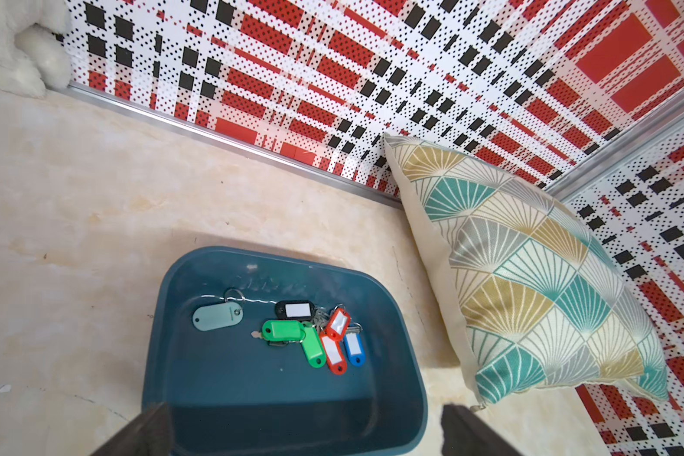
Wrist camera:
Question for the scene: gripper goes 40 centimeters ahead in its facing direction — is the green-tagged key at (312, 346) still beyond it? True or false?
False
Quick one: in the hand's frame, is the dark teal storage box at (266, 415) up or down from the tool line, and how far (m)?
0.155 meters down
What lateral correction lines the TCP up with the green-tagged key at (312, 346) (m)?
0.010 meters right
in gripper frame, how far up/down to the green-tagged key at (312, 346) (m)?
0.142 meters down
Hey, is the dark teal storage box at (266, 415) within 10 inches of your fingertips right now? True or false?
True
